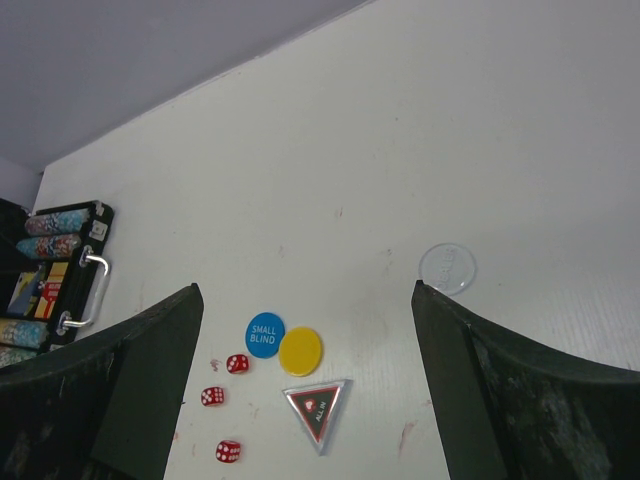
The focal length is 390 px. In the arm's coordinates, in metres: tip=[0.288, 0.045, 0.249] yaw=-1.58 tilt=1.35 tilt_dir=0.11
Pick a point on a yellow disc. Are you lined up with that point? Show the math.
Yellow disc: pixel (301, 345)
Going straight down, the gripper lands at: (445, 367)
Error right in the image ≈ -0.141 m
Error up in the image ≈ 0.033 m
Image right, in the arm's axes = (cos(yaw), sin(yaw)) = (cos(-1.58), sin(-1.58)) = (-0.009, -1.000)
Image up, in the arm's axes = (-sin(yaw), cos(yaw)) = (1.000, -0.009)
Move = error right × image right + error up × image up = -0.141 × (-0.009, -1.000) + 0.033 × (1.000, -0.009) = (0.034, 0.141) m
Target = tip + move = (0.288, 0.045) + (0.034, 0.141) = (0.322, 0.186) m
Distance to move = √(0.034² + 0.141²) = 0.145 m
Lined up (within 0.02 m)? 0.145 ≥ 0.02, so no
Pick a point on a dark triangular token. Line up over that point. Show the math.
Dark triangular token: pixel (316, 404)
Going straight down, the gripper lands at: (445, 367)
Error right in the image ≈ -0.123 m
Error up in the image ≈ -0.025 m
Image right, in the arm's axes = (cos(yaw), sin(yaw)) = (cos(-1.58), sin(-1.58)) = (-0.009, -1.000)
Image up, in the arm's axes = (-sin(yaw), cos(yaw)) = (1.000, -0.009)
Move = error right × image right + error up × image up = -0.123 × (-0.009, -1.000) + (-0.025) × (1.000, -0.009) = (-0.024, 0.123) m
Target = tip + move = (0.288, 0.045) + (-0.024, 0.123) = (0.264, 0.168) m
Distance to move = √((-0.024)² + 0.123²) = 0.125 m
Already lined up (within 0.02 m)? 0.125 ≥ 0.02, so no
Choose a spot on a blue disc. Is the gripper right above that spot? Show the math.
Blue disc: pixel (265, 330)
Going straight down, the gripper lands at: (445, 367)
Error right in the image ≈ -0.186 m
Error up in the image ≈ 0.053 m
Image right, in the arm's axes = (cos(yaw), sin(yaw)) = (cos(-1.58), sin(-1.58)) = (-0.009, -1.000)
Image up, in the arm's axes = (-sin(yaw), cos(yaw)) = (1.000, -0.009)
Move = error right × image right + error up × image up = -0.186 × (-0.009, -1.000) + 0.053 × (1.000, -0.009) = (0.055, 0.186) m
Target = tip + move = (0.288, 0.045) + (0.055, 0.186) = (0.343, 0.231) m
Distance to move = √(0.055² + 0.186²) = 0.194 m
Lined up (within 0.02 m)? 0.194 ≥ 0.02, so no
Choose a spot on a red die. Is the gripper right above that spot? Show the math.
Red die: pixel (227, 452)
Going straight down, the gripper lands at: (445, 367)
Error right in the image ≈ -0.227 m
Error up in the image ≈ -0.068 m
Image right, in the arm's axes = (cos(yaw), sin(yaw)) = (cos(-1.58), sin(-1.58)) = (-0.009, -1.000)
Image up, in the arm's axes = (-sin(yaw), cos(yaw)) = (1.000, -0.009)
Move = error right × image right + error up × image up = -0.227 × (-0.009, -1.000) + (-0.068) × (1.000, -0.009) = (-0.066, 0.228) m
Target = tip + move = (0.288, 0.045) + (-0.066, 0.228) = (0.222, 0.273) m
Distance to move = √((-0.066)² + 0.228²) = 0.237 m
Lined up (within 0.02 m)? 0.237 ≥ 0.02, so no
